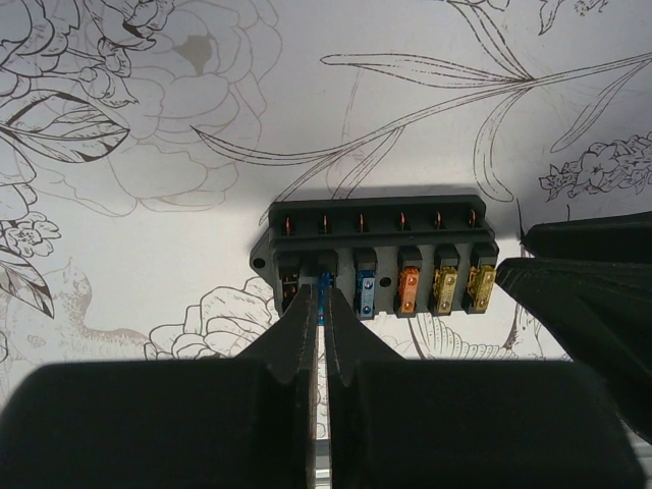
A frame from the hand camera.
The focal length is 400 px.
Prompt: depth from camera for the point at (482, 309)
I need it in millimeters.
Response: 172 millimeters.

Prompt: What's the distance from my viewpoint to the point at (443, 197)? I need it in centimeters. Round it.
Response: 17 centimeters.

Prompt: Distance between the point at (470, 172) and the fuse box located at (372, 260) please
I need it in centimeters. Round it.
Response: 6 centimeters.

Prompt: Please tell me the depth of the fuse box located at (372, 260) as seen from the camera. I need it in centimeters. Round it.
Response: 15 centimeters.

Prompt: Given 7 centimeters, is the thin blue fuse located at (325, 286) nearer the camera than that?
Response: Nope.

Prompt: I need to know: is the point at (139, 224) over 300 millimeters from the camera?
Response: Nope.

